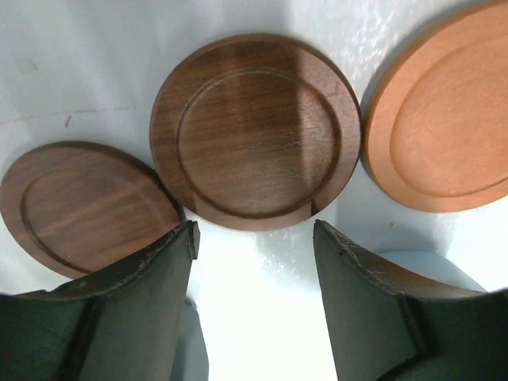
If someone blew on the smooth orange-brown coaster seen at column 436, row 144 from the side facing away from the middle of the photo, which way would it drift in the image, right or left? left
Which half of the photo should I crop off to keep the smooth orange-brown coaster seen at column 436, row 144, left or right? left
